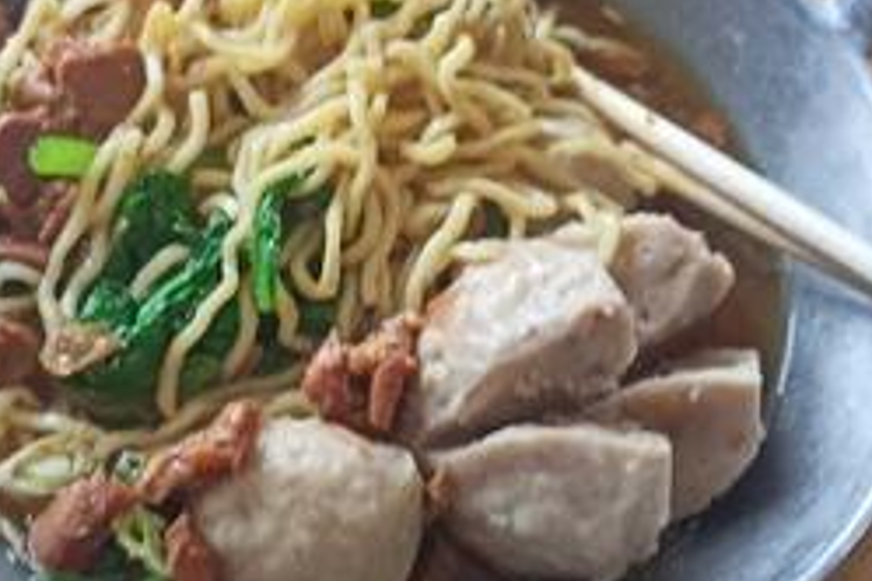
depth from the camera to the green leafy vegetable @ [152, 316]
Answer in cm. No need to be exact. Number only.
48
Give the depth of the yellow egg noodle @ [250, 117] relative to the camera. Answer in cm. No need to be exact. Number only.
50
